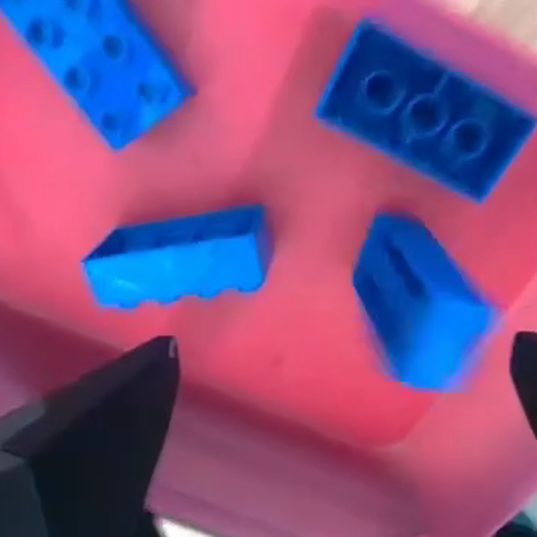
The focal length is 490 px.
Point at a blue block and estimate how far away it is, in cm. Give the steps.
Position in the image: (458, 114)
Endpoints: (338, 66), (510, 163)
Span in pixels = sqrt((510 - 338)**2 + (163 - 66)**2) = 197 px
Physical span ~ 6.7 cm
Distance from the camera = focal length * physical span / span in pixels = 490 * 6.7 / 197 = 16.7 cm
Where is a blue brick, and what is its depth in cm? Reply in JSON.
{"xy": [160, 261], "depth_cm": 18.1}
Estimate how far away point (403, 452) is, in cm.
26.1
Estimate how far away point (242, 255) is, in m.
0.179
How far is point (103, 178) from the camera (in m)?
0.197
